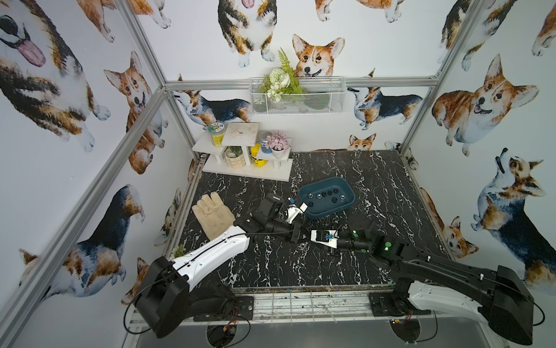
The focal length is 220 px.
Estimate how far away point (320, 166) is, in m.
1.19
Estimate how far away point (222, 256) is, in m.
0.51
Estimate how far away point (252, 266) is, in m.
0.85
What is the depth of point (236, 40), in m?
0.83
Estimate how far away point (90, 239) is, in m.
0.59
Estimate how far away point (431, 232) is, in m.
0.93
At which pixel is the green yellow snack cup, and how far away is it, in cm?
(217, 130), 99.5 cm
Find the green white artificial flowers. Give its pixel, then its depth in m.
(282, 80), 0.787 m
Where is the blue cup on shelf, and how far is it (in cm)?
(263, 135), 98.5 cm
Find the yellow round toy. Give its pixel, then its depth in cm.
(254, 149), 106.5 cm
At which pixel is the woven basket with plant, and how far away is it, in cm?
(235, 158), 110.5 cm
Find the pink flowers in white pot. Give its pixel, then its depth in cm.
(277, 142), 91.5 cm
